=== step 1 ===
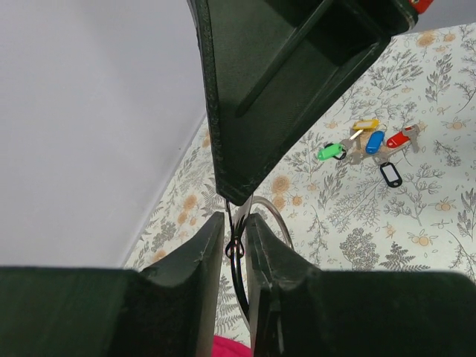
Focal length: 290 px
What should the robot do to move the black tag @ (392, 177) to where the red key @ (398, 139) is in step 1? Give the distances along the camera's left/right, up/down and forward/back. Right by 2.5 cm, up by 6.5 cm, forward by 2.5 cm
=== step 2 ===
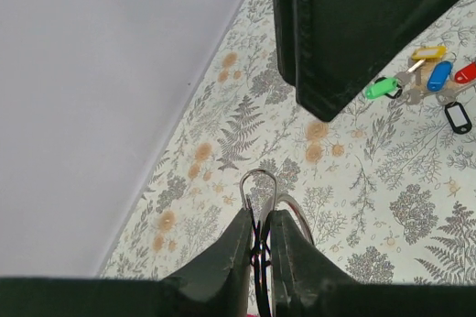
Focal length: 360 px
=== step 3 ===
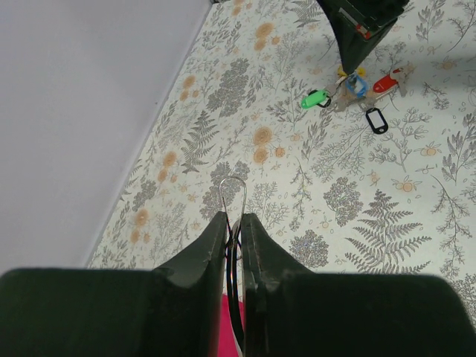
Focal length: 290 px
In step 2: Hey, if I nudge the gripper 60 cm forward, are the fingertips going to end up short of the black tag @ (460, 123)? No
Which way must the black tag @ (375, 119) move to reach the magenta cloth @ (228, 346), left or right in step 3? Left
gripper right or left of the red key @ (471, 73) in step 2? Left
